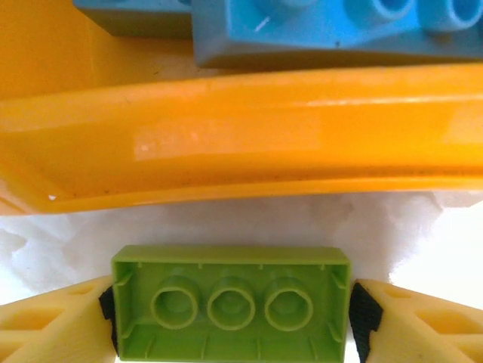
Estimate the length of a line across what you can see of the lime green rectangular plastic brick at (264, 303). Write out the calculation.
True size ≈ 6.4 cm
Edge pixels: (115, 302), (348, 305)
Size in pixels = sqrt((348 - 115)^2 + (305 - 302)^2) = 233 px
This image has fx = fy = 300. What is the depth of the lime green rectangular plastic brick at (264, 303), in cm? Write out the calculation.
Distance = focal length * true size / size in pixels = 300 * 6.4 / 233 = 8.2 cm
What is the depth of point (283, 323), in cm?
8.5
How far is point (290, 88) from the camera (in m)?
0.044
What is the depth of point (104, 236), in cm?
9.3
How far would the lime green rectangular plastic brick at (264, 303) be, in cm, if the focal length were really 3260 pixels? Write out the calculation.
Distance = focal length * true size / size in pixels = 3260 * 6.4 / 233 = 89.5 cm
